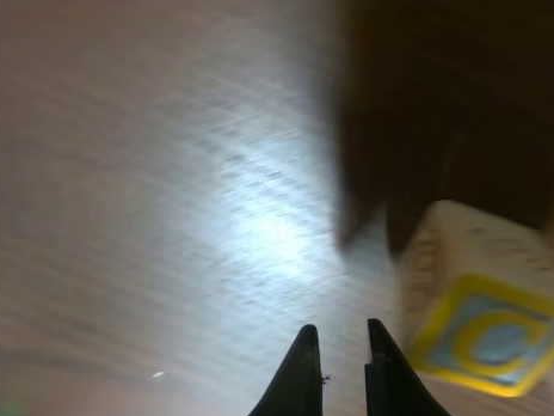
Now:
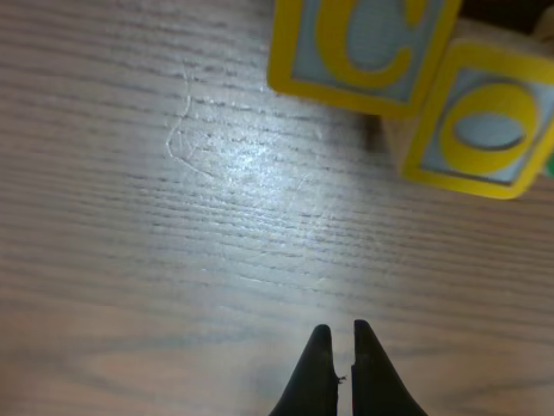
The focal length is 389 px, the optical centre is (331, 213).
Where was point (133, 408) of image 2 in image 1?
out of view
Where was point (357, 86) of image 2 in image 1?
moved
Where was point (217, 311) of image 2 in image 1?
out of view
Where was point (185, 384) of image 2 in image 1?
out of view
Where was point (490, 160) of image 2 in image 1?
moved
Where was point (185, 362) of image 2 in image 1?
out of view
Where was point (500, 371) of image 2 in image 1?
out of view
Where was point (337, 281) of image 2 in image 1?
out of view
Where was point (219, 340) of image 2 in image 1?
out of view
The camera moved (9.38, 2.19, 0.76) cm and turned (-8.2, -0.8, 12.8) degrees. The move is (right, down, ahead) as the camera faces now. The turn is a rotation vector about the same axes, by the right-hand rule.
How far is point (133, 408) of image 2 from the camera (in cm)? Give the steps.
Match in image 1: out of view, so can't triangulate
Estimated depth ≈ 20.0 cm
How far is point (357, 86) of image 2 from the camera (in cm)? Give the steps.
Match in image 1: it moved, so can't triangulate
Estimated depth ≈ 7.1 cm
